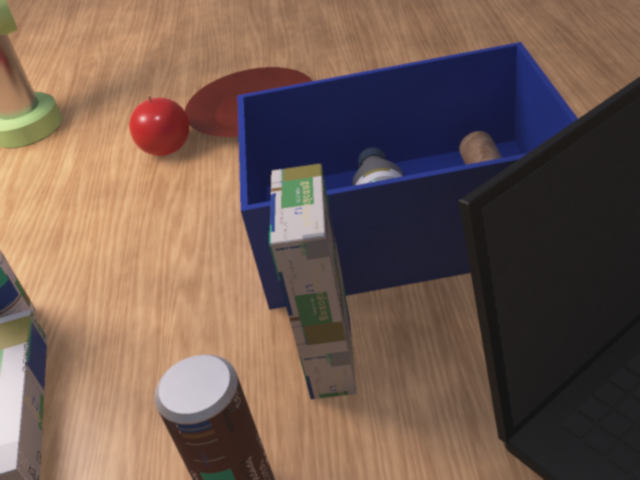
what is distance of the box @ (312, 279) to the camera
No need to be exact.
50 centimeters
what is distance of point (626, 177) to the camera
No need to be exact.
50 centimeters
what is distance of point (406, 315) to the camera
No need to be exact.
64 centimeters
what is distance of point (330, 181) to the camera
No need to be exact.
81 centimeters
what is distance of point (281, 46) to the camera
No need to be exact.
110 centimeters
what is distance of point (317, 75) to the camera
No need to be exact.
101 centimeters
